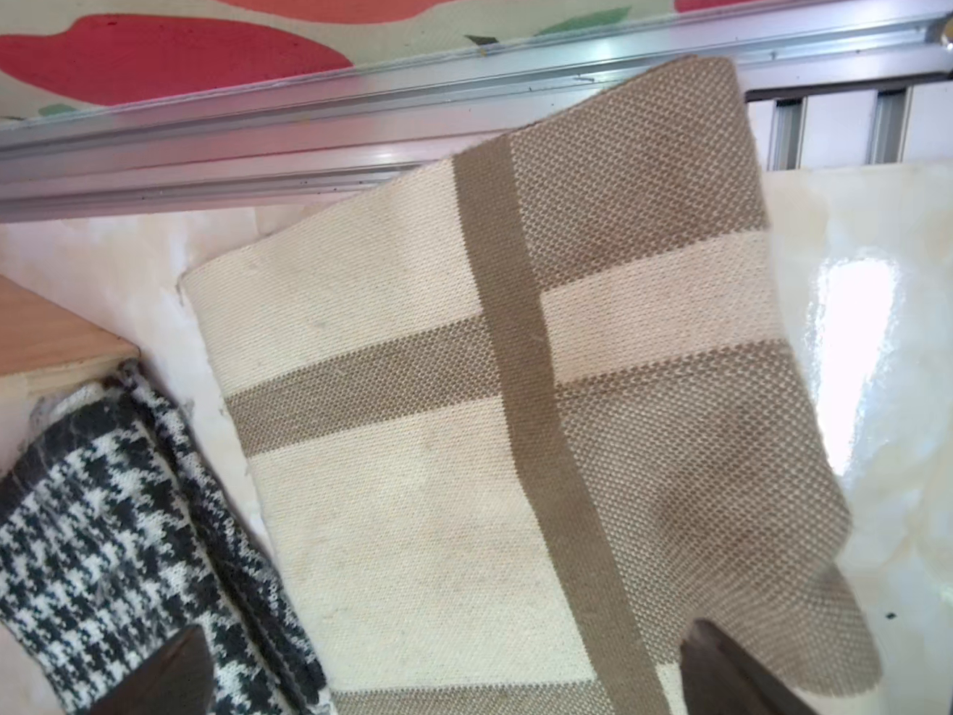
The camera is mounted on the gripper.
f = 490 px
Q1. Which of the houndstooth scarf seen at (103, 542) or the beige striped scarf seen at (418, 519) would come nearer the other if slid leftward in the camera's view?
A1. the beige striped scarf

Q2. Suppose a gust pushed the beige striped scarf seen at (418, 519) leftward in the camera's view. Would that bring it nearer to the houndstooth scarf seen at (103, 542) side to side?
A2. yes

